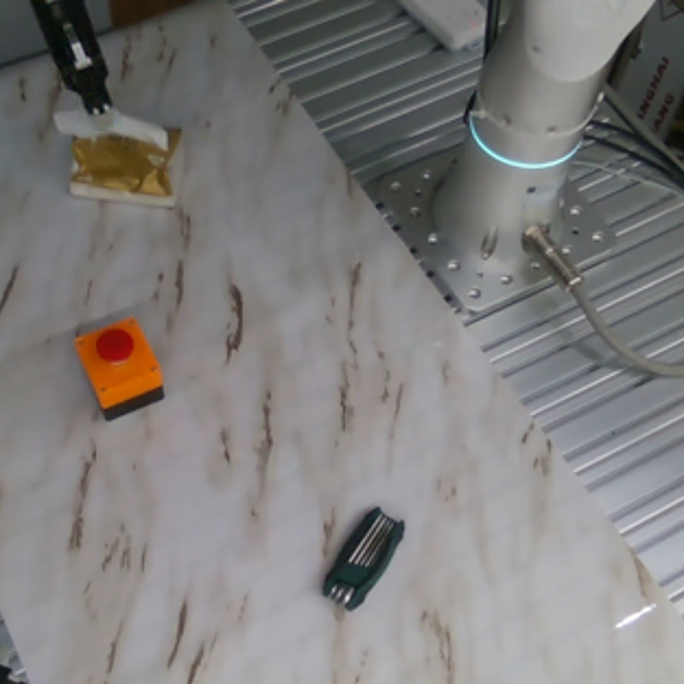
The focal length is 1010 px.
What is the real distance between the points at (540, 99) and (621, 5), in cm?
12.6
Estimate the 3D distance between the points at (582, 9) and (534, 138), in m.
0.170
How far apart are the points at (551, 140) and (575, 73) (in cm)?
9.4
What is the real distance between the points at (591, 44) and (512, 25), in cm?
7.9
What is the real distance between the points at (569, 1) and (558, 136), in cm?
18.4
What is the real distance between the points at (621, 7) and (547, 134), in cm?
16.5
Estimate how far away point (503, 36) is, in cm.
99.8
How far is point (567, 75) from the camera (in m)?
0.979
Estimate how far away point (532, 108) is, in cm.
102.0
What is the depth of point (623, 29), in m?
0.934
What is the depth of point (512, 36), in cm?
97.8
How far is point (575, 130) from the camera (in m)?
1.062
